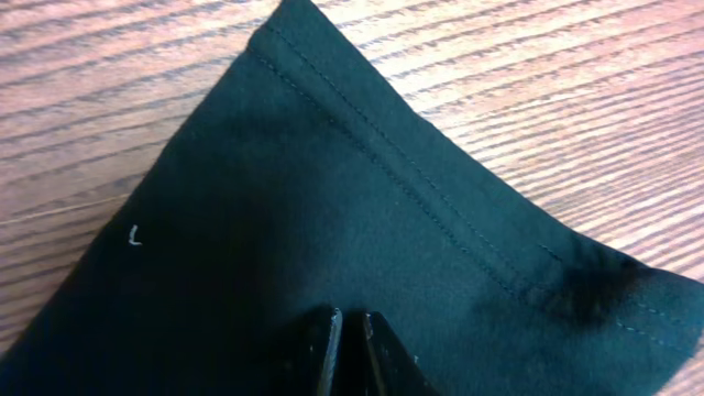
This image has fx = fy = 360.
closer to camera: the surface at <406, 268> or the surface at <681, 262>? surface at <406, 268>
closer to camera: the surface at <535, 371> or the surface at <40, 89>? surface at <40, 89>
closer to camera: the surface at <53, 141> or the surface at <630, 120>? surface at <53, 141>
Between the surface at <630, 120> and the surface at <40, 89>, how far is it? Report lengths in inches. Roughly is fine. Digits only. 7
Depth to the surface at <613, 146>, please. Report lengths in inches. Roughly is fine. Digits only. 5
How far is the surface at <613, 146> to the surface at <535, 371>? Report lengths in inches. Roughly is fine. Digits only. 3
